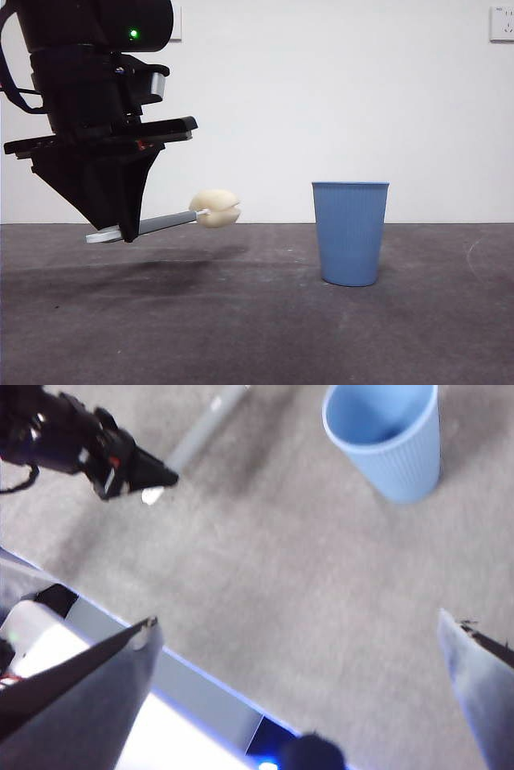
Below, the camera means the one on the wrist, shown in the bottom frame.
distance gripper fingertips→the cup at (x=385, y=422)? Reply in plain English. About 27.8 centimetres straight-line.
